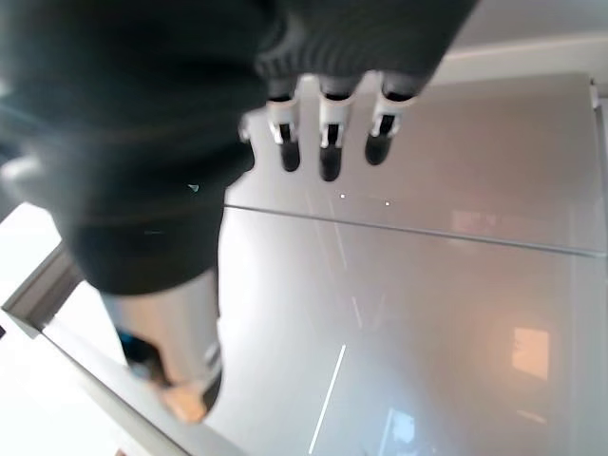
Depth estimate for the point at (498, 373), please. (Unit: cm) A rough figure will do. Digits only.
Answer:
27
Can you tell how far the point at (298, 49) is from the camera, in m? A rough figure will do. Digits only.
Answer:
0.07
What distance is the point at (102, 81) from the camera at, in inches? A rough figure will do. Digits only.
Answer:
2
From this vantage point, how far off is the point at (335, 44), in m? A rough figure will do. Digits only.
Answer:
0.07
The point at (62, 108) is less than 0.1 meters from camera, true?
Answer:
yep
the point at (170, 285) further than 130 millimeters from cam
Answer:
nope
